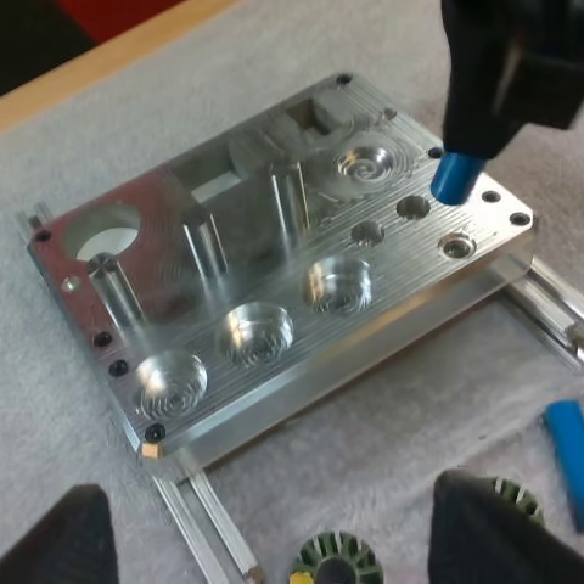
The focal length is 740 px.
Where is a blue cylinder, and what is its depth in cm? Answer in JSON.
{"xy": [458, 173], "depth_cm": 30.0}
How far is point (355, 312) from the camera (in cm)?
38.4
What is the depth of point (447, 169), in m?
0.30
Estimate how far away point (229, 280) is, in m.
0.41
